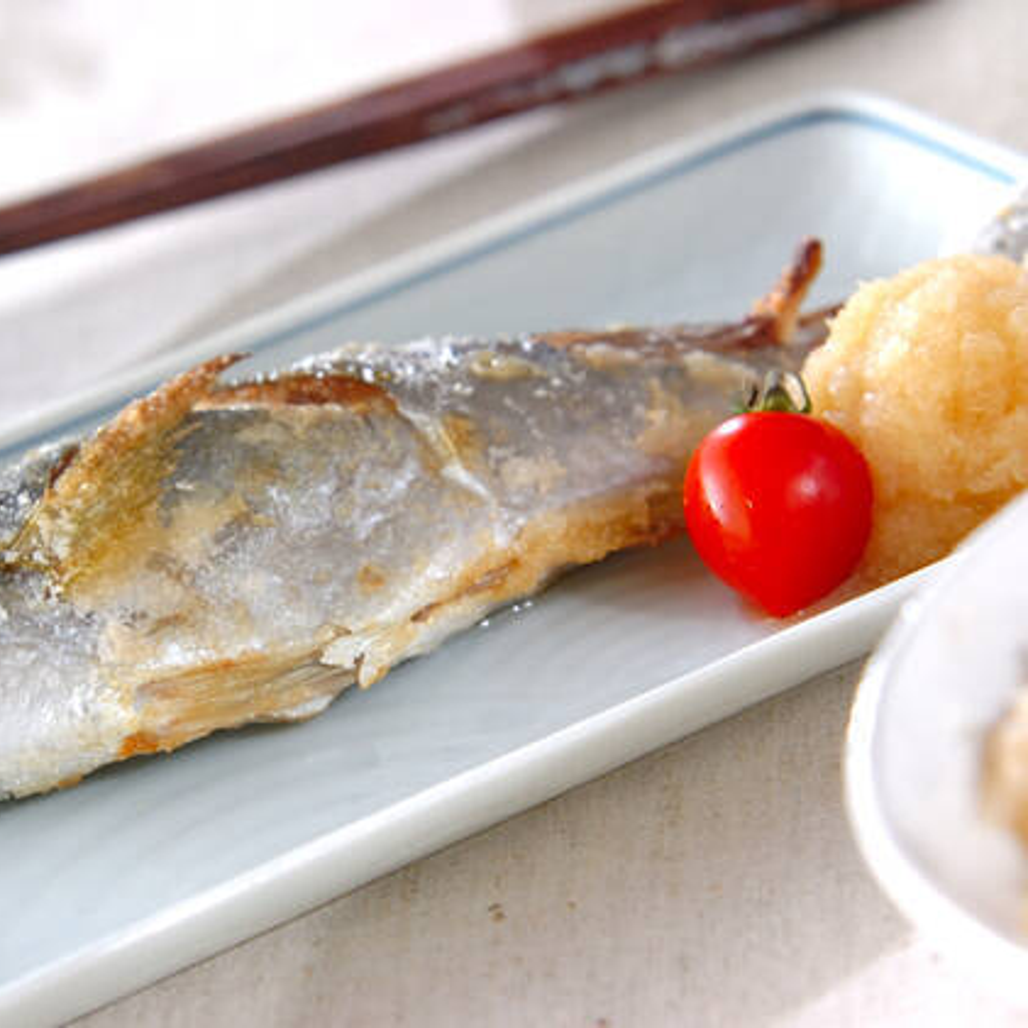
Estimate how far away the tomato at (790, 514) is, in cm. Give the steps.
Edge pixels: (778, 410), (778, 619)
Real span ≈ 3.1 cm
Span in pixels = 619 - 410 = 209 px
Focal length ≈ 5570 px
Distance from the camera = focal length × real span / span in pixels = 5570 × 3.1 / 209 = 82.6 cm
